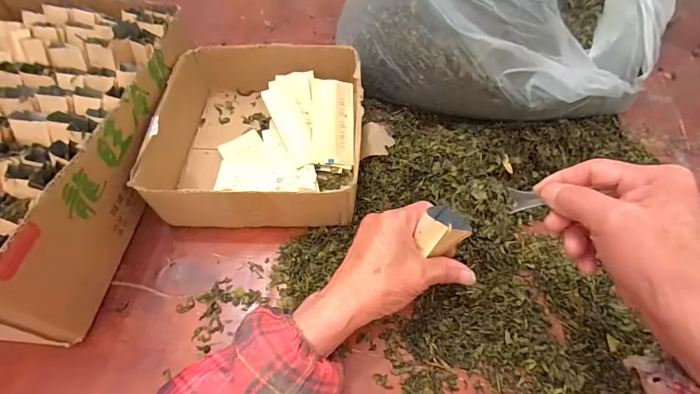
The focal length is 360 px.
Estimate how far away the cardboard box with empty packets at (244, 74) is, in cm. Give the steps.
Endpoints: (136, 156), (360, 156)
True size ≈ 27.2 cm
Size in pixels = 360 - 136 = 224 px
Depth = focal length · true size / size in pixels = 360 · 27.2 / 224 = 43.7 cm
